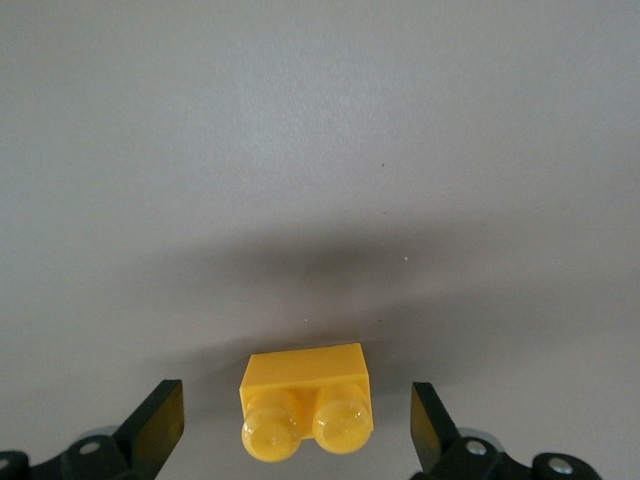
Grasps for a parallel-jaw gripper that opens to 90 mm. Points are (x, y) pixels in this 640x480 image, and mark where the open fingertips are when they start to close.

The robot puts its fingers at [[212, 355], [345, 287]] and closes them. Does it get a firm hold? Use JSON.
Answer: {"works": false, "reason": "misses"}

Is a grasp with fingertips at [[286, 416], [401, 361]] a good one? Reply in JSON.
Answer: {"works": false, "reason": "finger_hits_object"}

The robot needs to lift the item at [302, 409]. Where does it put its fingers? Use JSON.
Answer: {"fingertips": [[306, 460], [310, 324]]}

